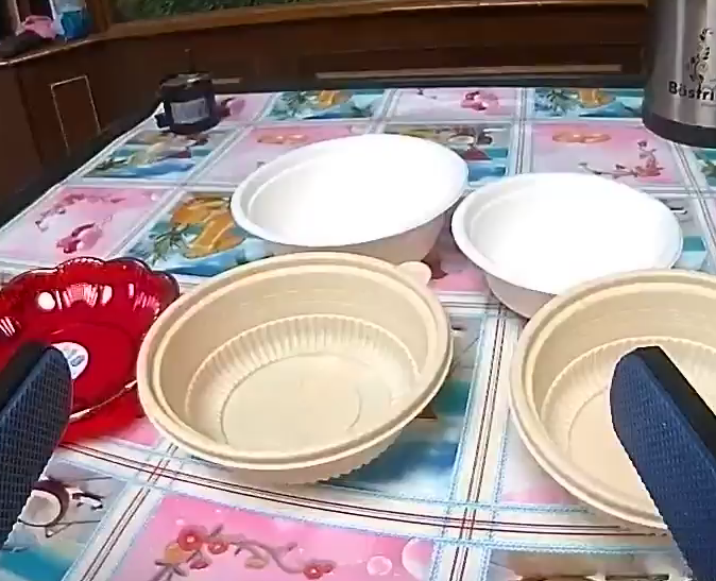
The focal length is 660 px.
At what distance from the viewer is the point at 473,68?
130.6 centimetres

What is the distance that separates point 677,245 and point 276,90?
1.846 feet

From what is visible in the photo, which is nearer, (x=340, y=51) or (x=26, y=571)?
(x=26, y=571)

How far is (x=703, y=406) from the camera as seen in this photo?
0.300ft

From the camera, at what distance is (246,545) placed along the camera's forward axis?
25.9 centimetres

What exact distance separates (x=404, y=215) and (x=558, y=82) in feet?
1.120

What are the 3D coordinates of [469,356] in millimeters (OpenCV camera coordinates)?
(58, 36, 342)

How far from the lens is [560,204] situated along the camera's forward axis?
15.84 inches

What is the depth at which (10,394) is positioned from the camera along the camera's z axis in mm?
91

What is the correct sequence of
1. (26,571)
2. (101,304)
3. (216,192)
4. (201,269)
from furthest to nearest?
(216,192)
(201,269)
(101,304)
(26,571)

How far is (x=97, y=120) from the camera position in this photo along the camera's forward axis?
1.554 meters

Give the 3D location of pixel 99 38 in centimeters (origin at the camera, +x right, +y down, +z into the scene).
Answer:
(-63.7, -59.8, 142.6)

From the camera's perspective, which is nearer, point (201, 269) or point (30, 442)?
point (30, 442)

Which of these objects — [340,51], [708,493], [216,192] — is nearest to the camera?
[708,493]

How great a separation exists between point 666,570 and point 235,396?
0.734ft

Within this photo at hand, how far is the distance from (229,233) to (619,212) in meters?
0.278

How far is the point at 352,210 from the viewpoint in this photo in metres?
0.474

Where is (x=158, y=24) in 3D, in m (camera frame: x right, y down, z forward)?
(-0.473, -0.614, 1.400)

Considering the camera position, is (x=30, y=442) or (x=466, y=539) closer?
(x=30, y=442)

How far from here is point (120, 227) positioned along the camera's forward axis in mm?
508

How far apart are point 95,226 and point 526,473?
404 millimetres

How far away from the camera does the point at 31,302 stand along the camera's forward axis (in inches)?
15.43

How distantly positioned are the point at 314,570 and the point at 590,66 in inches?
49.53
